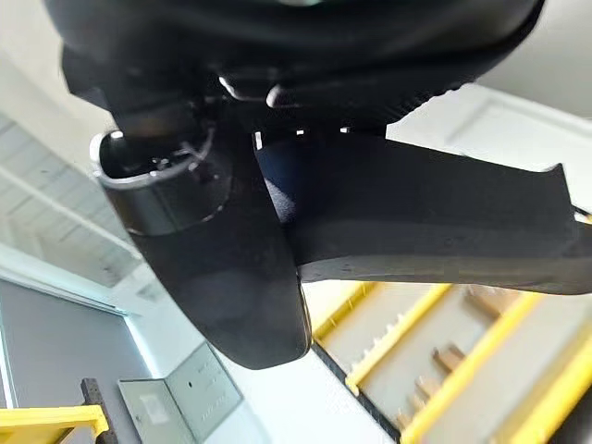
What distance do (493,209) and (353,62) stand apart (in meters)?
0.08

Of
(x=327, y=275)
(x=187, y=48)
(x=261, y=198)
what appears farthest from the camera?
(x=327, y=275)

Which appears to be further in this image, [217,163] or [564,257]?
[564,257]

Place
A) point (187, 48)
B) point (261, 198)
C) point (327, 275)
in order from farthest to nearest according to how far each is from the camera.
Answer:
1. point (327, 275)
2. point (261, 198)
3. point (187, 48)

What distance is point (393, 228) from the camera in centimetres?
9.4

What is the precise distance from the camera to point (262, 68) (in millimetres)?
63

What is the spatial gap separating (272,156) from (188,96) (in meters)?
0.04

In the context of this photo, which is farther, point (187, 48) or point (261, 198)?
point (261, 198)

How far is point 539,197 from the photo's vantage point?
4.39 inches

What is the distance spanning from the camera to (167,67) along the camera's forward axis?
58mm

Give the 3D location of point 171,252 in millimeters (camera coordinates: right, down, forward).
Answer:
(-33, 7, 74)

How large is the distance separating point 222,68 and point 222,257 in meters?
0.05

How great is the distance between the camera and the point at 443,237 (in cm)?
9.9

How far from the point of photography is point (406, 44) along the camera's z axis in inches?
2.14

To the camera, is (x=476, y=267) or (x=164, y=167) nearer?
(x=164, y=167)

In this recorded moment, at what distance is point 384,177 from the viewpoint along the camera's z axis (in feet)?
0.32

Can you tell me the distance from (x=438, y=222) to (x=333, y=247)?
1.55 inches

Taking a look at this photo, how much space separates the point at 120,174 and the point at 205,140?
0.02m

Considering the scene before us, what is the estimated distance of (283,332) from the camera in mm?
95

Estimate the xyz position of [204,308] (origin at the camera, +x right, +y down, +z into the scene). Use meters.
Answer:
(-0.027, 0.024, 0.083)

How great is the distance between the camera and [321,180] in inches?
3.71

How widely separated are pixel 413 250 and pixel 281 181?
5.2cm

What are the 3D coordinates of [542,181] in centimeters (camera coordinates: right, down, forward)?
(10.3, -1.9, 11.4)
